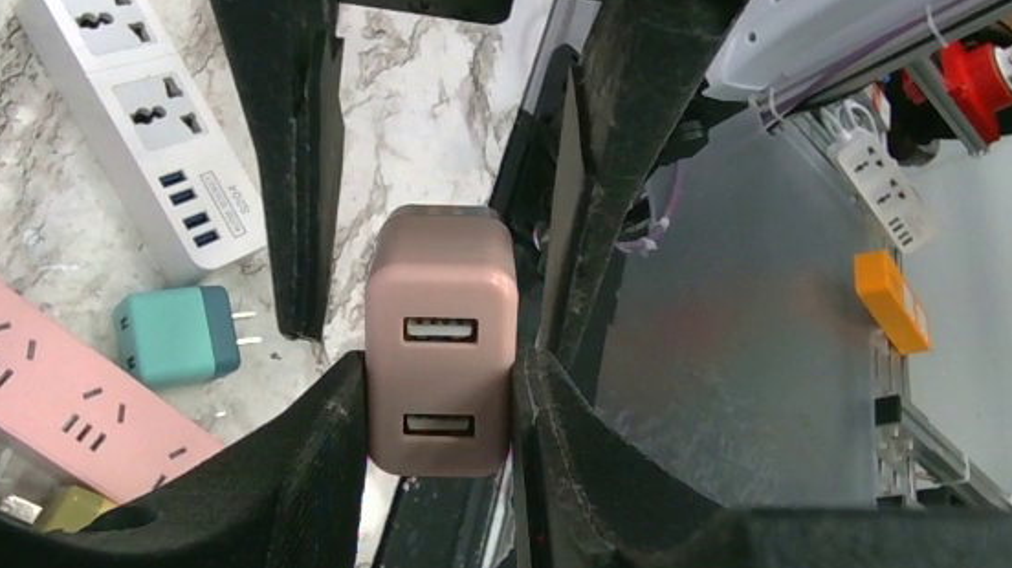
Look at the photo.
Prompt: Would a ruler show the pink plug as wider than 4.5 centimetres? Return a boolean.
Response: false

Prompt: Need the pink plug's length. Report lengths in cm. Digits only.
Response: 4.9

Prompt: How far is the pink plug from where the picture was taken (cm)? Digits only.
Response: 13.2

